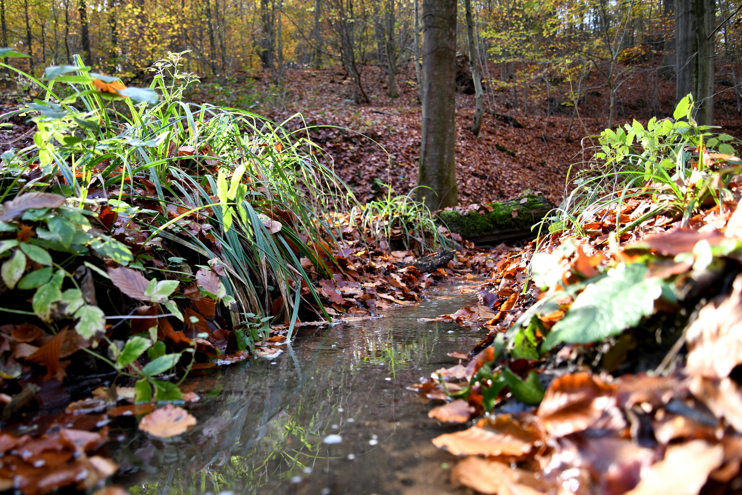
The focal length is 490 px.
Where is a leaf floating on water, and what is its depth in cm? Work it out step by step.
Pixel: (167, 421)
Opposite edges: (139, 425), (195, 418)
Span in pixels = sqrt((195 - 139)^2 + (425 - 418)^2) = 56 px
Real span: about 5.2 cm
Distance = focal length * real span / span in pixels = 490 * 5.2 / 56 = 45.5 cm
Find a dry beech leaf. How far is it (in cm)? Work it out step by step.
Pixel: (491, 438)
Opposite edges: (433, 442), (541, 435)
Span in pixels = sqrt((541 - 433)^2 + (442 - 435)^2) = 108 px
Real span: about 8.6 cm
Distance = focal length * real span / span in pixels = 490 * 8.6 / 108 = 39.0 cm
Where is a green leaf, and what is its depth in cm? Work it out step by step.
Pixel: (607, 307)
Opposite edges: (542, 349), (660, 279)
Span in pixels = sqrt((660 - 542)^2 + (349 - 279)^2) = 137 px
Real span: about 10.6 cm
Distance = focal length * real span / span in pixels = 490 * 10.6 / 137 = 37.9 cm
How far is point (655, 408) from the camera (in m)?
0.330
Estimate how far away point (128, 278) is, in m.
0.556
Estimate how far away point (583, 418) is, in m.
0.354
